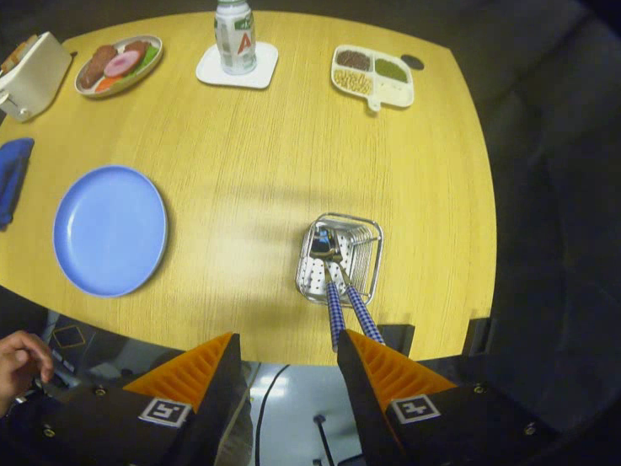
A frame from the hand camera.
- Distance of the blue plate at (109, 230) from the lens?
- 324 mm from the camera.
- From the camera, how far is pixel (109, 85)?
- Roughly 340 mm from the viewpoint.
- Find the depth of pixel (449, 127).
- It's roughly 436 mm from the lens.
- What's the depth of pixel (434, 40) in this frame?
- Maybe 468 mm.
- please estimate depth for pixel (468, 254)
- The camera is 409 mm from pixel (468, 254).
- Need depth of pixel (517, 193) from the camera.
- Around 417 mm.
